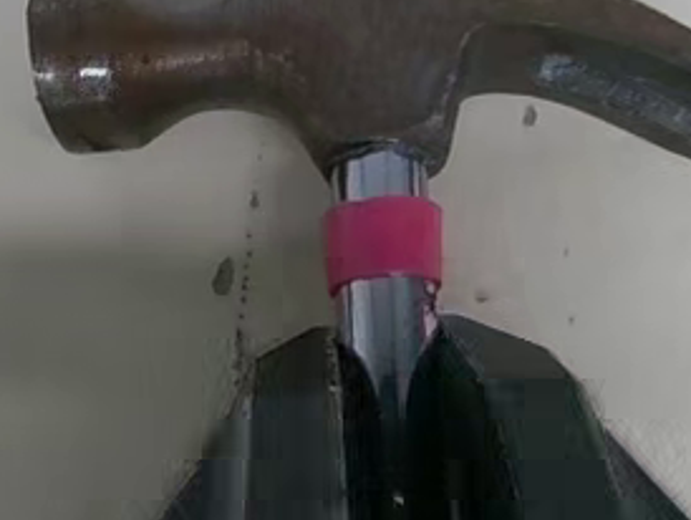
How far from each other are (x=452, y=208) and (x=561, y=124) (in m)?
0.015

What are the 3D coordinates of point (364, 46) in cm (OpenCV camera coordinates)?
(0.2, -2.2, 10.6)

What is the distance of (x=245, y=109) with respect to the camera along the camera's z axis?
0.113 metres

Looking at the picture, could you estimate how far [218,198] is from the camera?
113mm

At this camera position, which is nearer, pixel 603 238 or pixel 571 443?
pixel 571 443

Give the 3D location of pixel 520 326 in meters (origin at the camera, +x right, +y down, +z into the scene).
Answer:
(0.018, 0.007, 0.107)

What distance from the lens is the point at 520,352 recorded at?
0.306ft

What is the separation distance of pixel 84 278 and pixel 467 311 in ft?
0.142

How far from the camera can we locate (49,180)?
4.55 inches

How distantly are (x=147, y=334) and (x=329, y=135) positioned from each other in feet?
0.098

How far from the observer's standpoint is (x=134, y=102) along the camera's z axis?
11.2cm

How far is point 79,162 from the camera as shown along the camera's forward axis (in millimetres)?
117

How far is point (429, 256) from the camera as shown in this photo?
10.3 centimetres

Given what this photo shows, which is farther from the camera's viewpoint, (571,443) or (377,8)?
(377,8)

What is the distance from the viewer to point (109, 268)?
112 mm

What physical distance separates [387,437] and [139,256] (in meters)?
0.037

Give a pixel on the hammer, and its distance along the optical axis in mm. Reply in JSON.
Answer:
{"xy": [361, 34], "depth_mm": 106}
